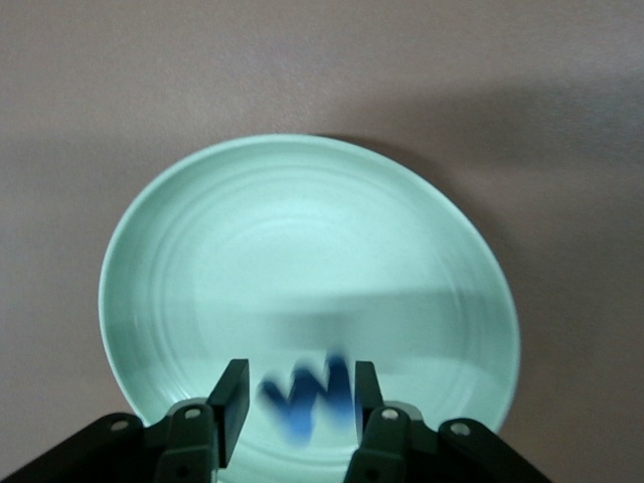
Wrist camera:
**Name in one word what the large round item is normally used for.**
Eating

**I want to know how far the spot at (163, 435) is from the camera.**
11.1cm

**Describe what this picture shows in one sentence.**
A black two-fingered gripper is over a pale mint green plate on a brownish-grey surface, with a blurry blue zigzag-shaped object between its fingers.

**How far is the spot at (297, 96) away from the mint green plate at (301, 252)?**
7.2cm

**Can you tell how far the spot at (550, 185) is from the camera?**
16.7cm

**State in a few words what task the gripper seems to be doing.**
Placing or picking up a blue object

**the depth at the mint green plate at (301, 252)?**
19.0cm

